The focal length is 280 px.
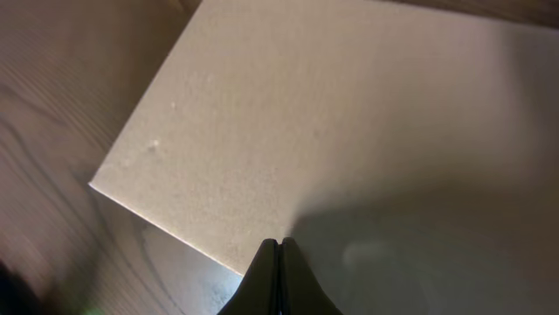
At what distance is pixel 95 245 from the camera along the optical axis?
0.309 metres

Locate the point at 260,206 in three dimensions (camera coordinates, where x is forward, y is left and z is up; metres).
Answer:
(0.124, 0.007, -0.022)

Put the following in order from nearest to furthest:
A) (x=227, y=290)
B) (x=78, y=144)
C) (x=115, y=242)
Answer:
(x=227, y=290), (x=115, y=242), (x=78, y=144)

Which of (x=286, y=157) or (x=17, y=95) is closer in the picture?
(x=286, y=157)

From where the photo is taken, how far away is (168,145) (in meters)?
0.140

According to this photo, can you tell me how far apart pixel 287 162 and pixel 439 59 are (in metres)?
0.080

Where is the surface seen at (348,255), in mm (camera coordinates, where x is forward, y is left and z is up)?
(113, -29, -40)

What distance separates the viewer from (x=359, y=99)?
0.415ft

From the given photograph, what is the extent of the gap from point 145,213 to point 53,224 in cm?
28.9

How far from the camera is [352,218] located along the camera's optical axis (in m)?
0.116

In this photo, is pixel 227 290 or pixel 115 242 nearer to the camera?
pixel 227 290

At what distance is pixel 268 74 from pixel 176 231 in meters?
0.085

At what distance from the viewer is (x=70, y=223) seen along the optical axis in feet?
1.062

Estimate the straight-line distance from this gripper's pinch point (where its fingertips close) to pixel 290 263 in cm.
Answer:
2.1

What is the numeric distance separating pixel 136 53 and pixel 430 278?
0.332 m

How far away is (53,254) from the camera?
0.329 m

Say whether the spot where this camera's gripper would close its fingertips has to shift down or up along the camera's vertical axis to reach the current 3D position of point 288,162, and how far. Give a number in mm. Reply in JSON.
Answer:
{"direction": "up", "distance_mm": 32}

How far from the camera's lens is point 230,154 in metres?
0.133

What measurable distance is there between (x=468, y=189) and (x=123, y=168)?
15.7cm

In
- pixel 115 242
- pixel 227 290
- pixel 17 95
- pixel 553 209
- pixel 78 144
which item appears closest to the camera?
pixel 553 209

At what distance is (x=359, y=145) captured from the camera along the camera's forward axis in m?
0.122

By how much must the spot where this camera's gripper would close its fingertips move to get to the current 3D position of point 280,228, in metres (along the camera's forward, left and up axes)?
(0.025, -0.002, 0.004)

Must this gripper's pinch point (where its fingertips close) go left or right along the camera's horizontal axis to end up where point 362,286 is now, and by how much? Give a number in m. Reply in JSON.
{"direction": "right", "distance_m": 0.033}

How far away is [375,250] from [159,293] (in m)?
0.246

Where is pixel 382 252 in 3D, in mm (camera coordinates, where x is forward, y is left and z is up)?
(112, -42, -38)

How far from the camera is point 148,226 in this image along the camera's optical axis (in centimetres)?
28.6

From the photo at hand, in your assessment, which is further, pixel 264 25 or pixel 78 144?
pixel 78 144
